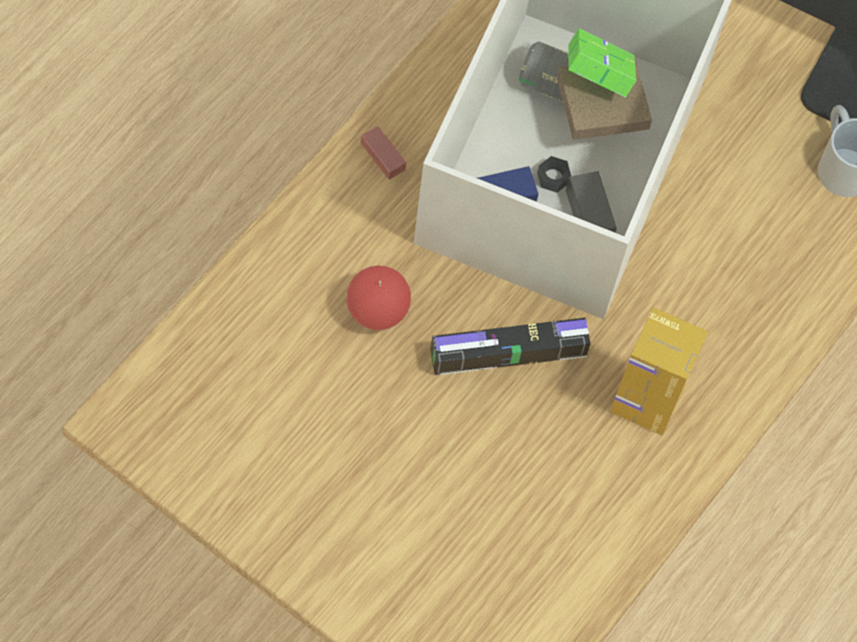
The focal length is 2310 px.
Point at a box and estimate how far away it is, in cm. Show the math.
Pixel: (602, 106)
Edges: (563, 103), (644, 92)
Size in pixels = √((644 - 563)² + (103 - 92)²) = 82 px
Real size ≈ 10.5 cm
Depth = focal length × real size / size in pixels = 2310 × 10.5 / 82 = 295.8 cm
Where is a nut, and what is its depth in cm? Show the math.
Pixel: (556, 166)
Edges: (548, 189), (559, 157)
Size in pixels = √((559 - 548)² + (189 - 157)²) = 34 px
Real size ≈ 4.4 cm
Depth = focal length × real size / size in pixels = 2310 × 4.4 / 34 = 298.9 cm
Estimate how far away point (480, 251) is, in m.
2.874
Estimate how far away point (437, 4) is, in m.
4.019
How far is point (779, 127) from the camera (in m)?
3.033
